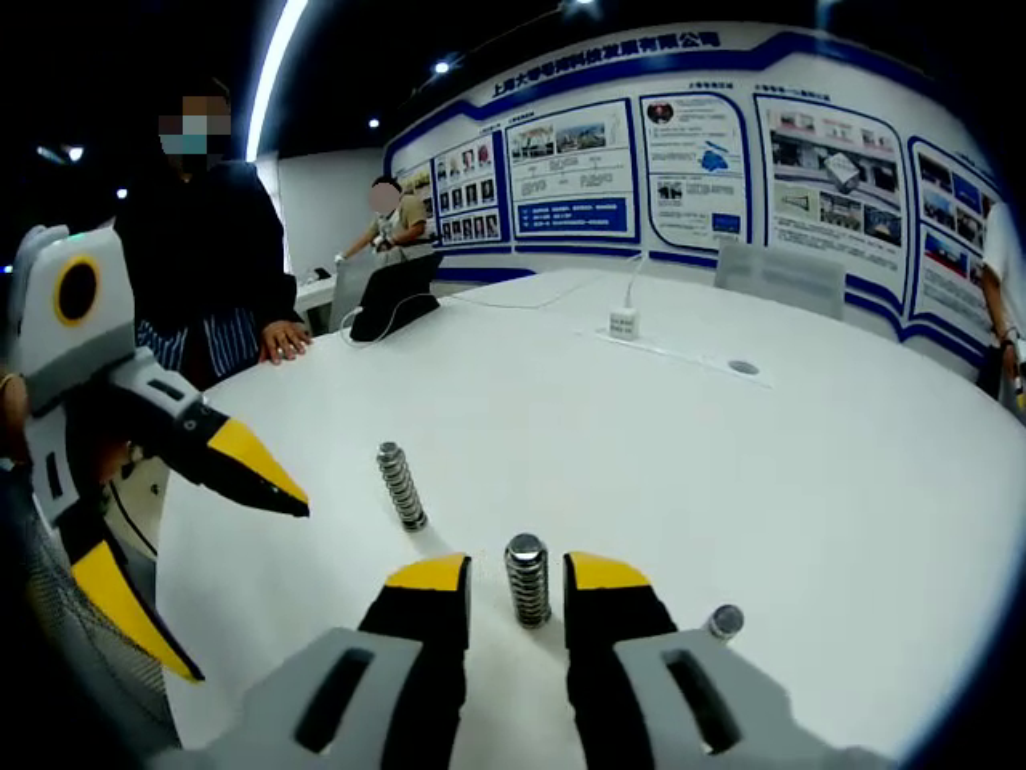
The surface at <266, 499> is 7.9 centimetres above the table.
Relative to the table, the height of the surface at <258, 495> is 8.1 centimetres.
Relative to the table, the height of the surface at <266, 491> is 8.3 centimetres.
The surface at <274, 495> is 8.1 centimetres above the table.
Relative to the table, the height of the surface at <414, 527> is 0.0 centimetres.
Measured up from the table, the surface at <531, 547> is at 5.8 centimetres.
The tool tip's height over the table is 4.0 centimetres.
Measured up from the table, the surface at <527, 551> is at 5.8 centimetres.
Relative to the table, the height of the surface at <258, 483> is 8.8 centimetres.
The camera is 15.5 centimetres above the table.
